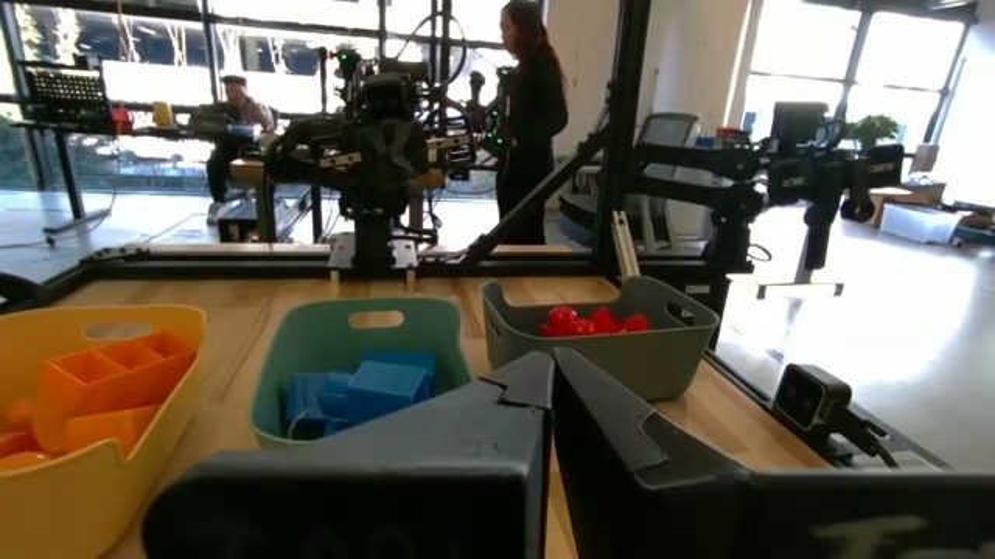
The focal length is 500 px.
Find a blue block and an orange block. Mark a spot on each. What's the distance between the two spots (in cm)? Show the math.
Blue block: pixel (384, 387), depth ≈ 33.6 cm
Orange block: pixel (118, 426), depth ≈ 31.4 cm
Offset across the image ≈ 16.5 cm
Depth offset = 33.6 - 31.4 = 2.2 cm
Straight-line distance = √(offset across the image² + depth offset²) = √(16.5² + 2.2²) = 16.6 cm
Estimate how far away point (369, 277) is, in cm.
73.8
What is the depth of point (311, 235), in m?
2.98
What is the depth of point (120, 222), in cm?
343.2
